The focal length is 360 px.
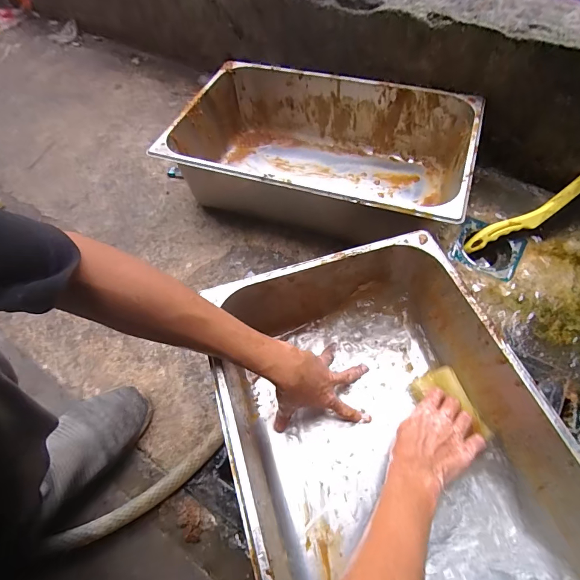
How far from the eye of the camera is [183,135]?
67.3 centimetres

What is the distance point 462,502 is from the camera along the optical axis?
0.427 metres

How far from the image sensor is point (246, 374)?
1.696ft

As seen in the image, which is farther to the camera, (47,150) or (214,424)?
(47,150)

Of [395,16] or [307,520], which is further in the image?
[395,16]

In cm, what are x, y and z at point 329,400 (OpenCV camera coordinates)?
(5.0, 13.9, 44.7)

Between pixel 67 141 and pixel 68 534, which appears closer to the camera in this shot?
pixel 68 534

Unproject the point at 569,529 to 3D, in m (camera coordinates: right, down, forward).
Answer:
(0.287, 0.246, 0.357)

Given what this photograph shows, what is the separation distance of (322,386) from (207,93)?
59.8 cm

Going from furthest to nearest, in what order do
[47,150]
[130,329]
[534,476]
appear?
[47,150], [534,476], [130,329]

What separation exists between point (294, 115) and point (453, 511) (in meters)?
0.761

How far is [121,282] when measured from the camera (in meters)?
0.295

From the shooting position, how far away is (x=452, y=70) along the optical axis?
62.7 cm

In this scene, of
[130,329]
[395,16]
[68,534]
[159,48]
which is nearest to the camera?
[130,329]

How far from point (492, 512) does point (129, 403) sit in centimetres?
48.4

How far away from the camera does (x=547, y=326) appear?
0.546m

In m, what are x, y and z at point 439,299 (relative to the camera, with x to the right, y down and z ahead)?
(0.202, 0.012, 0.473)

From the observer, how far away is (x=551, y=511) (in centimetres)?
37.5

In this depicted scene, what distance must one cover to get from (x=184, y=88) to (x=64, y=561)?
0.981 metres

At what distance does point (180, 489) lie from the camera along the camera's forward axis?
47.6 cm

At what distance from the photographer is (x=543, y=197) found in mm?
655

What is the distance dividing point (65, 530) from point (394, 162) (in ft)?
2.667

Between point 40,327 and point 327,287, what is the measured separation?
0.489 m
